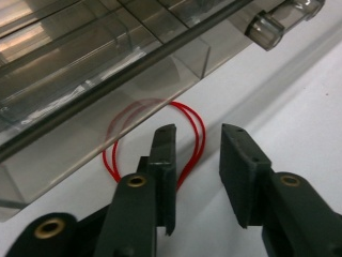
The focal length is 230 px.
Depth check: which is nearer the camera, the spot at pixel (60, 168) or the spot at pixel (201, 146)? The spot at pixel (60, 168)
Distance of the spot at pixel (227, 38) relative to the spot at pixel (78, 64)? 9.7 cm
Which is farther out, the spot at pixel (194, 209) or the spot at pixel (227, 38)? The spot at pixel (194, 209)
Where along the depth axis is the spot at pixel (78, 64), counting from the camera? 14.0 cm
